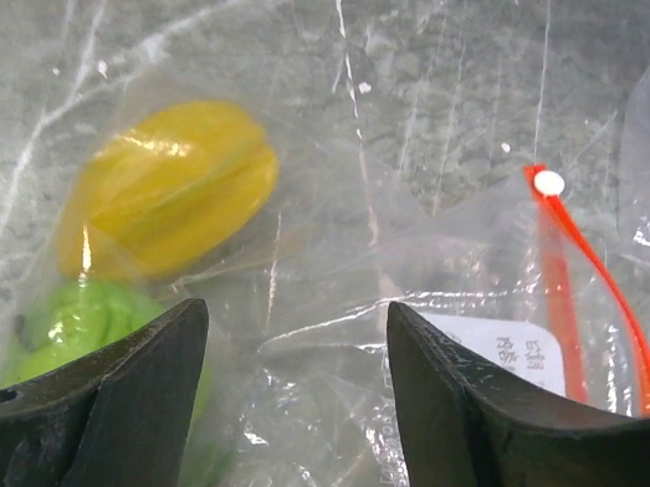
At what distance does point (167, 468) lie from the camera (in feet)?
0.38

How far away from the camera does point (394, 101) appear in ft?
0.99

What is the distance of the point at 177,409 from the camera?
0.12 metres

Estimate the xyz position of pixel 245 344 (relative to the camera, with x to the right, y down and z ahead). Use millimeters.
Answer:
(-37, 47, 226)

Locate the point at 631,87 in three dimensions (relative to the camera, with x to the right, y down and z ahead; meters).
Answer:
(0.266, -0.135, 0.425)

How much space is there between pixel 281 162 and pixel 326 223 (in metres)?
0.04

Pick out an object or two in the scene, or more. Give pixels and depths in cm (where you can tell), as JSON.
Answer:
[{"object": "clear zip-top bag", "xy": [441, 326]}, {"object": "yellow fruit", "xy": [168, 189], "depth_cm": 18.3}]

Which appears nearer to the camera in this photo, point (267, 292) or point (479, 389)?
point (479, 389)

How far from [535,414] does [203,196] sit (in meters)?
0.15

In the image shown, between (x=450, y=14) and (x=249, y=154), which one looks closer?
(x=249, y=154)

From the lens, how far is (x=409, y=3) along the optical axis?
0.33 meters

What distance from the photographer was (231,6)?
265 mm

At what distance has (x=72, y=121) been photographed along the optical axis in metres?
0.21

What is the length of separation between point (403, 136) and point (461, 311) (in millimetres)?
111

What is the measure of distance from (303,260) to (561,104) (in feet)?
0.84

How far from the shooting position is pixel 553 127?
364 mm

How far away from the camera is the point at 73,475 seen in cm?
7.2

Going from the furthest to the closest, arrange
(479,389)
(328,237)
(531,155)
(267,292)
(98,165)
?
(531,155) > (328,237) > (267,292) > (98,165) > (479,389)
